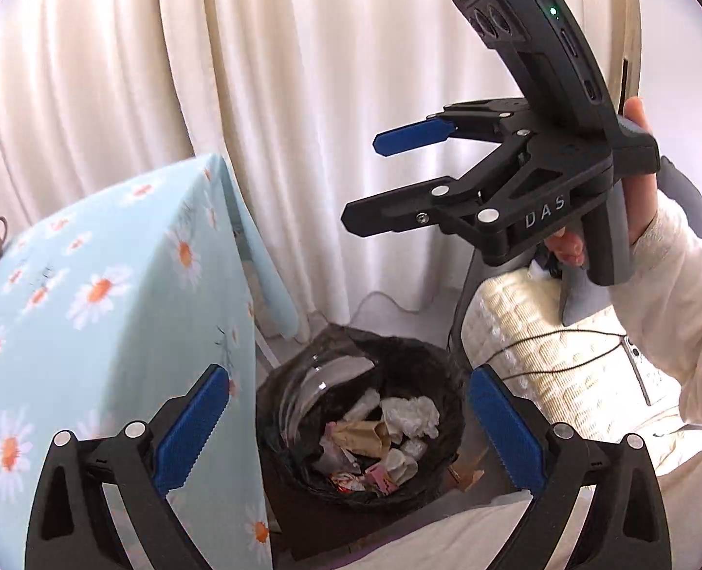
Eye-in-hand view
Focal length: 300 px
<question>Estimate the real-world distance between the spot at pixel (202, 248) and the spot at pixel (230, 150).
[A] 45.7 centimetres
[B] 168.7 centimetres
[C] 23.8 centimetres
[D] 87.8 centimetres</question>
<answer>A</answer>
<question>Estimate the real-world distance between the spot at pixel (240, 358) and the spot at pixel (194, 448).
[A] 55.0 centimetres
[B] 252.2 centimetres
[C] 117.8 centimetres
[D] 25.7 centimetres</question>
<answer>D</answer>
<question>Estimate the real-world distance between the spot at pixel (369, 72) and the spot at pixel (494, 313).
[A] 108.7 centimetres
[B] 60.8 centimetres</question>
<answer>B</answer>
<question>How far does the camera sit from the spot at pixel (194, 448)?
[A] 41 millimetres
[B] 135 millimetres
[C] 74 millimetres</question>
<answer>C</answer>
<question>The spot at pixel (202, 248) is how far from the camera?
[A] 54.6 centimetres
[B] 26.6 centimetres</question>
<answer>B</answer>
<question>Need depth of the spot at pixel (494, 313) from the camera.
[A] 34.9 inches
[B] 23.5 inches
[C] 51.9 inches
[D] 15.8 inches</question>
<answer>B</answer>
